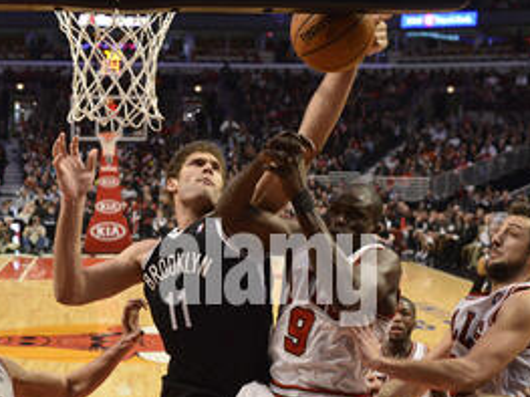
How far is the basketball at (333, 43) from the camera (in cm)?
359.4
